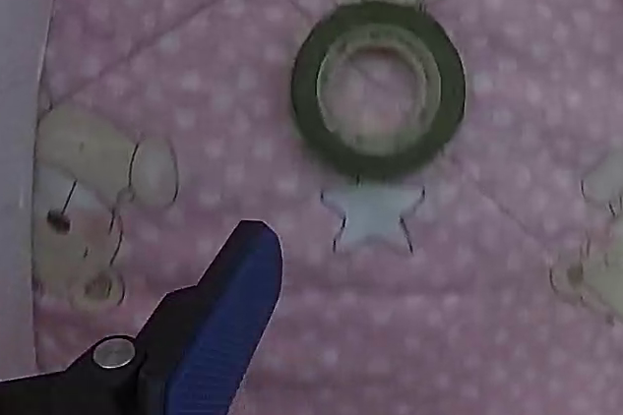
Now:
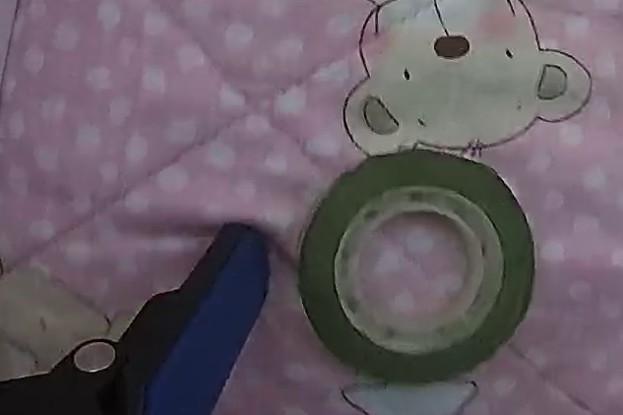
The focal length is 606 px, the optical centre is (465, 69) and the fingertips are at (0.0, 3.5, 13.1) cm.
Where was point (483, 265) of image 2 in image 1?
[427, 90]
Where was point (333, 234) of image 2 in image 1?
[314, 63]
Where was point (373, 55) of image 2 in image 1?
out of view
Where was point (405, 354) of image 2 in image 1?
[370, 156]
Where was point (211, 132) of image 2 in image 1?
out of view
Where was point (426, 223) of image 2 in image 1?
[384, 55]
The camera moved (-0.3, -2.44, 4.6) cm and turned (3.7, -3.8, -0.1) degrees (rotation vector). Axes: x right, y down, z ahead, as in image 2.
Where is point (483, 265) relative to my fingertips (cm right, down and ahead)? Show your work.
Same point in image 1: (427, 90)
Lens distortion: small
Corrected for the turn = (427, 90) rotated by (-3.7, 3.8, 0.1) degrees = (467, 129)
Disparity in y = 129 - 265 = -136 px
Pixels from centre = 129 - 69 = 60 px
Depth = (focal length * move down - pixels from centre * move ahead) / disparity = (606 * (-2.44) - 60 * 4.6) / (-136) = (-1478.64 - 276) / (-136) = -1754.64 / (-136) = 12.9 cm
Right of the camera = (x - centre x) * depth / focal length = (483 - 465) * 12.9 / 606 = 0.4 cm
Down from the camera = (y - centre y) * depth / focal length = (265 - 69) * 12.9 / 606 = 4.2 cm
From the fingertips = (right, down, depth) - fingertips = (0.4, 4.2, 12.9) - (0.0, 3.5, 13.1) = (0.4, 0.7, -0.2) cm
Between the fingers? yes
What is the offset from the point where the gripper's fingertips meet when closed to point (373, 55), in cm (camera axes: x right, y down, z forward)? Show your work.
Same point in image 1: out of view, so can't triangulate
Depth by eye ≈ 12.5 cm
Right of the camera = (x - centre x) * depth / focal length = (373 - 465) * 12.5 / 606 = -1.9 cm
Down from the camera = (y - centre y) * depth / focal length = (55 - 69) * 12.5 / 606 = -0.3 cm
From the fingertips = (right, down, depth) - fingertips = (-1.9, -0.3, 12.5) - (0.0, 3.5, 13.1) = (-1.9, -3.8, -0.6) cm
Between the fingers? no
